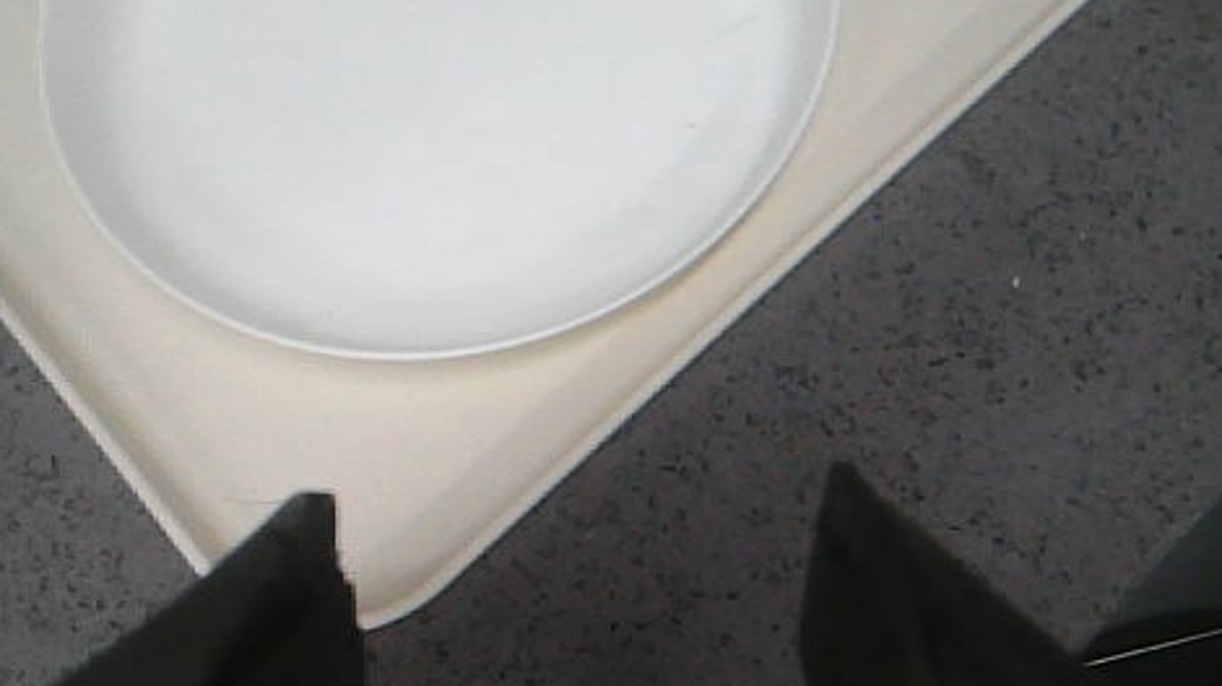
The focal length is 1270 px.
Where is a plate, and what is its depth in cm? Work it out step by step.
Pixel: (438, 24)
Opposite edges: (40, 42), (833, 42)
Apparent size = 833 - 40 = 793 px
Actual size ≈ 18.3 cm
Distance = focal length × actual size / apparent size = 1270 × 18.3 / 793 = 29.3 cm
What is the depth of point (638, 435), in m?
0.27
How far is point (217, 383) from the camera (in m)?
0.28
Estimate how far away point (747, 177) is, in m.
0.28
